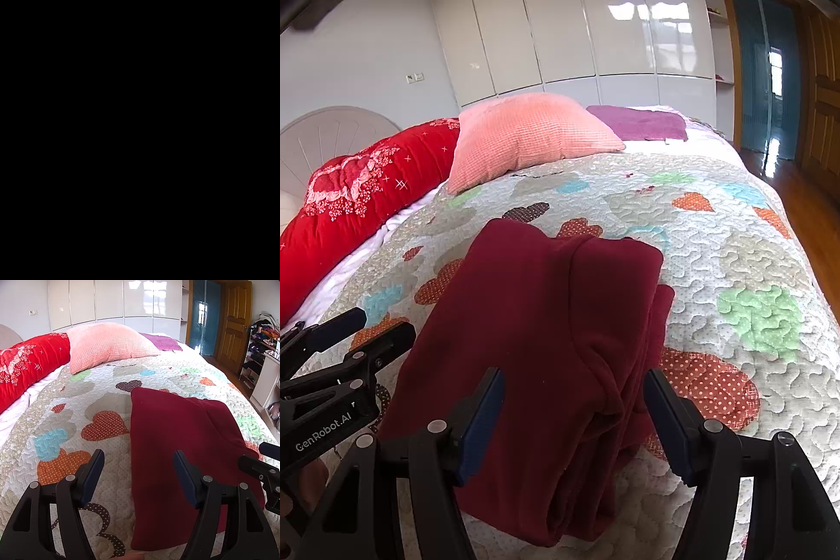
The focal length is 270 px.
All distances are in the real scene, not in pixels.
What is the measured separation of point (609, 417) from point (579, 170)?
1.606 feet

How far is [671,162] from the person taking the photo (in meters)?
0.489

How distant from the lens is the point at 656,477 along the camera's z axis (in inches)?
4.95

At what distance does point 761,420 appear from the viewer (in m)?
0.129

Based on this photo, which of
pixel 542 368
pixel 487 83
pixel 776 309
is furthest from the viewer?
pixel 487 83

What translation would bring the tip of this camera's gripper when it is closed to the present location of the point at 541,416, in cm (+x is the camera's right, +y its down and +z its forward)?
(-1.6, 2.3, 0.2)

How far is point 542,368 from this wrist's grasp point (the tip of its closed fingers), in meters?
0.028

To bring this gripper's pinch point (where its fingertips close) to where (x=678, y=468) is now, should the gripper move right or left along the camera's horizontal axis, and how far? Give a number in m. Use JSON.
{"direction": "right", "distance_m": 0.030}

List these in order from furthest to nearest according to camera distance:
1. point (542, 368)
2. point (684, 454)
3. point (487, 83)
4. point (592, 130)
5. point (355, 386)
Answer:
point (487, 83)
point (592, 130)
point (542, 368)
point (355, 386)
point (684, 454)

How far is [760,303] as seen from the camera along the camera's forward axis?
20.3 centimetres

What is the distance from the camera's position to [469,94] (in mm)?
1831

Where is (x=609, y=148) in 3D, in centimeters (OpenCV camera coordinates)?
(11.1, -30.3, 55.4)

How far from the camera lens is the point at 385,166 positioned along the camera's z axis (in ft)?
1.804

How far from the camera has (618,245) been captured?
0.697ft

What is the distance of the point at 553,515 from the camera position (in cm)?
9.7

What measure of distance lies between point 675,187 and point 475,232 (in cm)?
33.1

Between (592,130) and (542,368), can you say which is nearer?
(542,368)

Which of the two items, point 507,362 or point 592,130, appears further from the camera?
point 592,130

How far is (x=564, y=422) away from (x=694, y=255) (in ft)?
0.756

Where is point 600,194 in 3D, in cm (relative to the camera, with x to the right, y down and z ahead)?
(6.5, -14.0, 41.4)

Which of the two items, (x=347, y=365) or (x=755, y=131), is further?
(x=755, y=131)

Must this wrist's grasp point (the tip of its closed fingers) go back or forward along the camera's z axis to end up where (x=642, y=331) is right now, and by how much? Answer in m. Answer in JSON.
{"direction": "forward", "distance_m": 0.033}

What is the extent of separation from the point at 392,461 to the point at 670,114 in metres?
1.063

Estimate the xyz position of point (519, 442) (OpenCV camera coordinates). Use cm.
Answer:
(-2.3, 8.5, 12.1)

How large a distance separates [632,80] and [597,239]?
6.383 feet

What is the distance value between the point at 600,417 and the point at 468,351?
0.337 ft

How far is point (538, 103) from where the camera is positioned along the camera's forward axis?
54.5 cm
